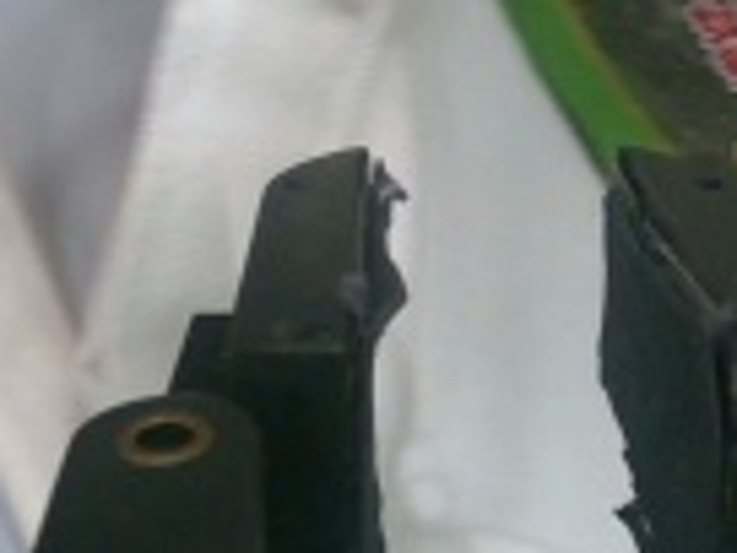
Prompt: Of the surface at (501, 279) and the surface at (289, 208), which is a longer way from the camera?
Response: The farther one is the surface at (501, 279).

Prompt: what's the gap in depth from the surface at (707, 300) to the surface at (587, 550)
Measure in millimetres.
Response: Around 98 mm deeper.

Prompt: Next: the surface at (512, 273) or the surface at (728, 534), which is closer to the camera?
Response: I'd say the surface at (728, 534).

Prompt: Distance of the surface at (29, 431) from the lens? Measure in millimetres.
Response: It's about 212 mm away.

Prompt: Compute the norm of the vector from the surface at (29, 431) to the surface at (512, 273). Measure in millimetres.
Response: My estimate is 90 mm.

